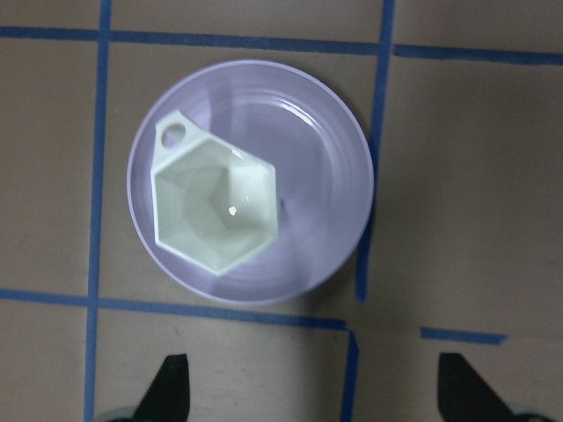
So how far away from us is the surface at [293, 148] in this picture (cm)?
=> 34.6 centimetres
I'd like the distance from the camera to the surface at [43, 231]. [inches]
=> 14.7 inches
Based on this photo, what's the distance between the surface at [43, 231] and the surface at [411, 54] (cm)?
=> 36.1 centimetres
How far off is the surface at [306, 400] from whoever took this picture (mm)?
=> 369 millimetres
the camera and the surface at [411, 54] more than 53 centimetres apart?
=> no
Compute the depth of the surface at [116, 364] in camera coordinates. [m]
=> 0.379 metres
